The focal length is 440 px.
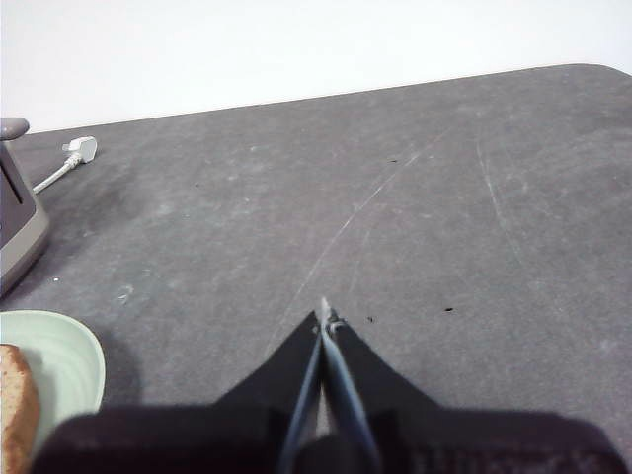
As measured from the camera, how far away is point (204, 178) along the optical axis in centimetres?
52.3

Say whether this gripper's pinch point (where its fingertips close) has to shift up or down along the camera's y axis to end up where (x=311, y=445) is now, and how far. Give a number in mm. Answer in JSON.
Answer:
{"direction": "down", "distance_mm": 18}

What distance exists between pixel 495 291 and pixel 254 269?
0.184 metres

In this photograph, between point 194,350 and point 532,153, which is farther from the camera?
point 532,153

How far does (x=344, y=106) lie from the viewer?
0.689 metres

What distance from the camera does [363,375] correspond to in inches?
3.53

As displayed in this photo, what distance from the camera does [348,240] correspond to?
381 millimetres

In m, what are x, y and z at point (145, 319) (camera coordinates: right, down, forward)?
(-0.130, 0.061, 0.327)

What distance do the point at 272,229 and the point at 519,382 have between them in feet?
0.796

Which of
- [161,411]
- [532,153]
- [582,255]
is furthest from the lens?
[532,153]

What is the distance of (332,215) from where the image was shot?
41.9 cm

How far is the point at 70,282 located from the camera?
37.6 centimetres

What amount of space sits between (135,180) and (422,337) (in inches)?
16.23

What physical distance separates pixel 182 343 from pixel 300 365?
23.3cm

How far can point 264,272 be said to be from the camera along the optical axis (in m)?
0.359

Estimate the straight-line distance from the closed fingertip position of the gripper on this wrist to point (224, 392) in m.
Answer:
0.167

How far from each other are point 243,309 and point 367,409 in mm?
256

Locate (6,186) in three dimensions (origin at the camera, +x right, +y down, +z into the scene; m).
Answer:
(-0.259, -0.040, 0.364)

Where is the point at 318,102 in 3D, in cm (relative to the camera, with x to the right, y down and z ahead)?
(-0.9, -21.8, 72.5)

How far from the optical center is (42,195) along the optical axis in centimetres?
53.6

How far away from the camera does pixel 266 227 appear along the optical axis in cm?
41.6

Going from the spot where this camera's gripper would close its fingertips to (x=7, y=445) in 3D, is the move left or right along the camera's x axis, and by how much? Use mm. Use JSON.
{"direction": "left", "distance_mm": 158}

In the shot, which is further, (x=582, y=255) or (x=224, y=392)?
(x=582, y=255)

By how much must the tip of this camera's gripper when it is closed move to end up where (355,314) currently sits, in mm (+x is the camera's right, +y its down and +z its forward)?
(21, 25, 183)

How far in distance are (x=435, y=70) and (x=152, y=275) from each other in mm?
574

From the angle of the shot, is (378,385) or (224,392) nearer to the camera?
(378,385)

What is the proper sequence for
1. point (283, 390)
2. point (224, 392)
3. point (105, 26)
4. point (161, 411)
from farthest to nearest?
1. point (105, 26)
2. point (224, 392)
3. point (283, 390)
4. point (161, 411)
